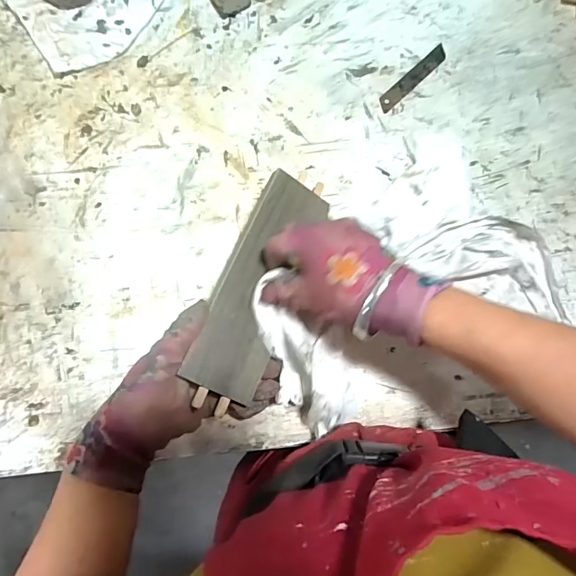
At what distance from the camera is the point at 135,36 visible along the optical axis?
17.03 inches

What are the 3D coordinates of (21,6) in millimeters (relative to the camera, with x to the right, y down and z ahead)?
(-274, -290, 425)

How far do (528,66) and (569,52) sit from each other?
0.06 m

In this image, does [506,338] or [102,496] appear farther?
[102,496]

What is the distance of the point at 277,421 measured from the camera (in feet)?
1.26

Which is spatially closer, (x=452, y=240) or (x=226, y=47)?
(x=452, y=240)

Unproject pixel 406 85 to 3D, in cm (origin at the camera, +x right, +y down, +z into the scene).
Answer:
(12.7, -21.8, 44.4)

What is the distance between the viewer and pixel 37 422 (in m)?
0.38

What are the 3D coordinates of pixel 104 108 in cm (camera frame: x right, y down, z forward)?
(-18.8, -18.3, 42.2)

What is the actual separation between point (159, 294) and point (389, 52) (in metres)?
0.36

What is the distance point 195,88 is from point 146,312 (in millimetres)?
238

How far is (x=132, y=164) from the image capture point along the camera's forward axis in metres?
0.42

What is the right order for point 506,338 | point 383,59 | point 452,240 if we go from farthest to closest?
point 383,59
point 452,240
point 506,338

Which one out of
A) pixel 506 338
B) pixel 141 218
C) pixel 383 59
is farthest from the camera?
pixel 383 59

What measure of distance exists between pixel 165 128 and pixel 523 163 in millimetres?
377

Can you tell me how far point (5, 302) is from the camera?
390 millimetres

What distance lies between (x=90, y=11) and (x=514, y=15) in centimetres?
47.0

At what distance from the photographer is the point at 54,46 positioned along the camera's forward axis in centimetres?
42.3

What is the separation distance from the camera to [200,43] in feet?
1.45

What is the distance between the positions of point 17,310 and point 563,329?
0.45m

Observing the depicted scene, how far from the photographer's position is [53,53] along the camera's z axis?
42.2 centimetres

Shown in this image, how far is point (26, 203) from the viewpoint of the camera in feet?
1.33
